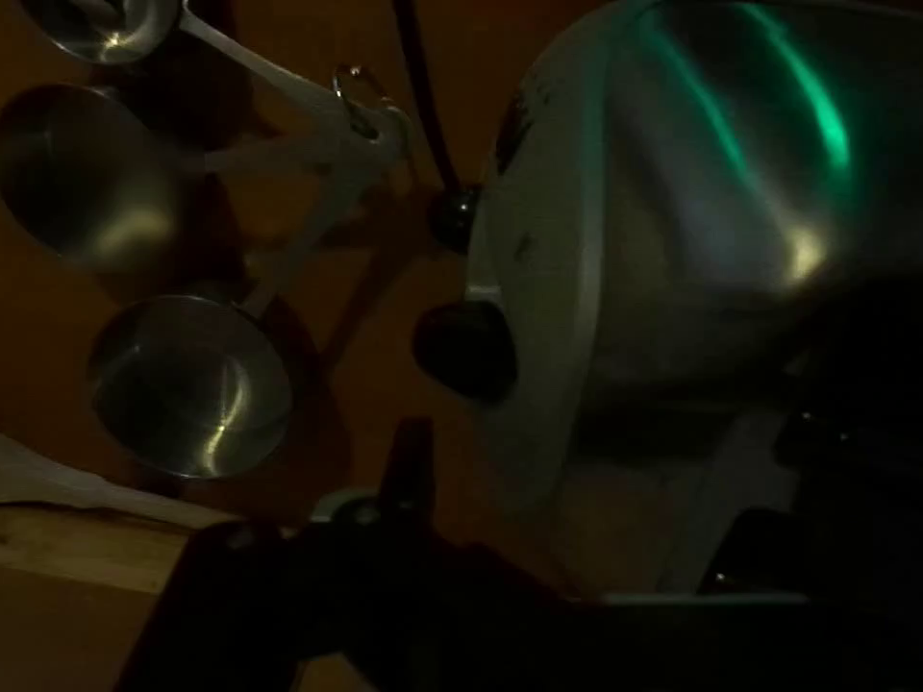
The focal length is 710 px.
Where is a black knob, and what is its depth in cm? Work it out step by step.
Pixel: (461, 339)
Edges: (454, 304), (473, 399)
Apparent span = sqrt((473 - 454)**2 + (399 - 304)**2) = 97 px
Physical span ~ 2.2 cm
Depth = focal length * physical span / apparent span = 710 * 2.2 / 97 = 16.1 cm
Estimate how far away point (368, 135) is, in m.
0.26
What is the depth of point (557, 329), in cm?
13.9
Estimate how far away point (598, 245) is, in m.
0.13
